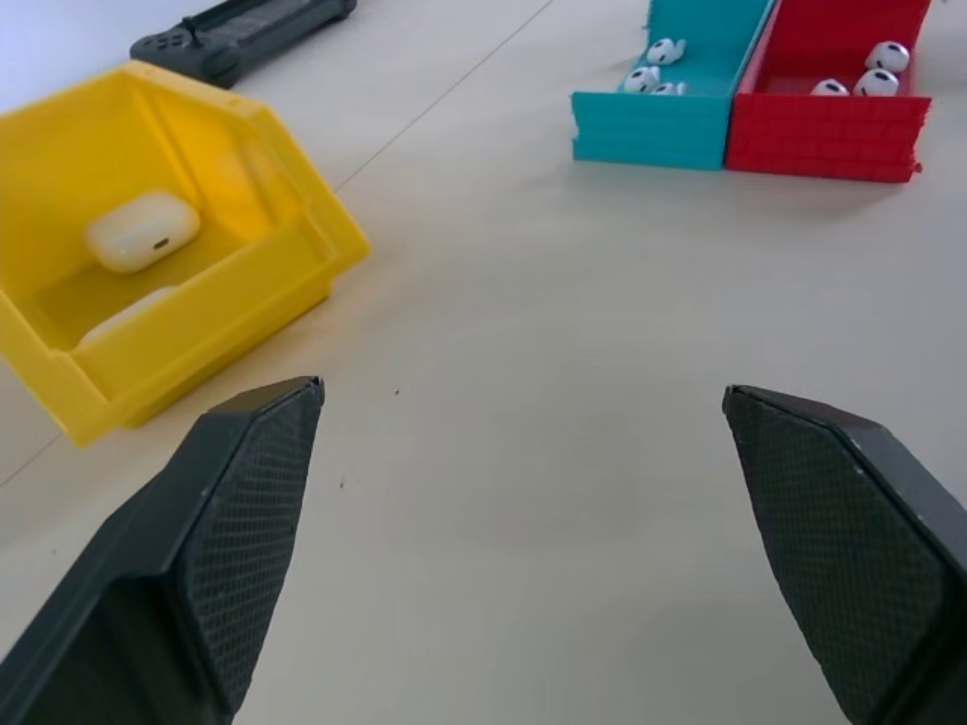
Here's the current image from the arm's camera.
Suppose scene points in front of the lens get negative z values. Which object's z is the minimum of the two, the dark grey handheld controller or the earbud @ [139, 233]?
The dark grey handheld controller

For a loop over y counting up from 0 in top-left-origin pixel coordinates, which is reached first, the earbud @ [139, 233] or the dark grey handheld controller?
The dark grey handheld controller

Which side of centre, right or left, is the only one the earbud @ [139, 233] is absent from?
Right

